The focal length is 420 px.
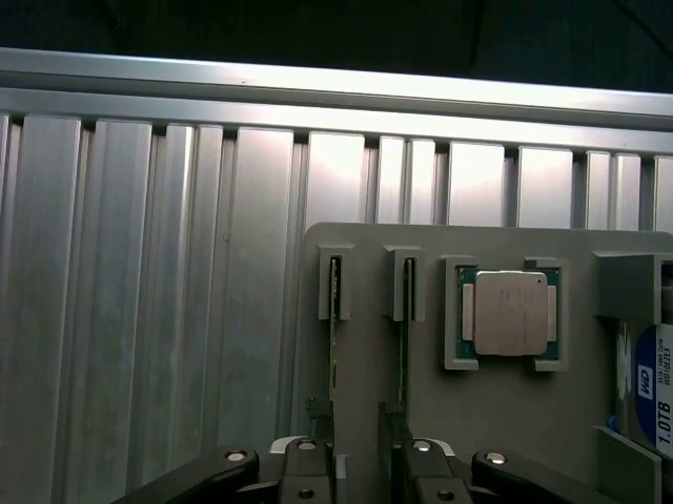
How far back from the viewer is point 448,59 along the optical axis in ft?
3.63

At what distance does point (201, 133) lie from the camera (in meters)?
0.23

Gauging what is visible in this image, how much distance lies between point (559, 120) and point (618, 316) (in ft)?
0.38

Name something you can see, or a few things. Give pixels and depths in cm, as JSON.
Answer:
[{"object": "square silver processor chip", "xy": [510, 313], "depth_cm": 20.9}, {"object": "grey holder", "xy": [369, 368], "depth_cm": 22.0}]

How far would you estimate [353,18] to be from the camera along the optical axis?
110.3cm

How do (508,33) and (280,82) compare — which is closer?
(280,82)

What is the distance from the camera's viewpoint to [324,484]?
3.50 inches

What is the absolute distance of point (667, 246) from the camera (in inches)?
8.99

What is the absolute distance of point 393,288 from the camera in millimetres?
202

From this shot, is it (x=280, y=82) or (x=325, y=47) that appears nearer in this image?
(x=280, y=82)

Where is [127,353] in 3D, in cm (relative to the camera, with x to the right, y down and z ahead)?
(-11.4, 5.3, 22.6)

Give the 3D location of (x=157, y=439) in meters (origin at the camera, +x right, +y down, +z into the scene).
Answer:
(-0.098, 0.100, 0.224)

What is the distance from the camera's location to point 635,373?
203mm

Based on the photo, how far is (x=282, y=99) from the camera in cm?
23.6

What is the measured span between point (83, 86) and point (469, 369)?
0.858 ft

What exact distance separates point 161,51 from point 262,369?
112.3cm

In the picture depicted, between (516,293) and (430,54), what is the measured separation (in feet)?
3.52
